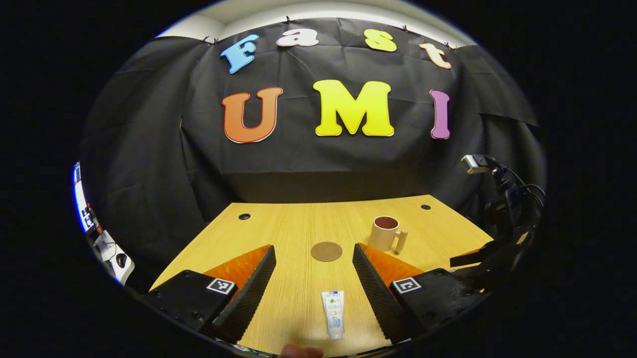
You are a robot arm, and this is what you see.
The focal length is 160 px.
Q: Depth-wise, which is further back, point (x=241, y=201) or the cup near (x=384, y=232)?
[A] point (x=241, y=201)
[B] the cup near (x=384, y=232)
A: A
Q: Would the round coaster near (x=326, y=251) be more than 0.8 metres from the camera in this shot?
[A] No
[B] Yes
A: A
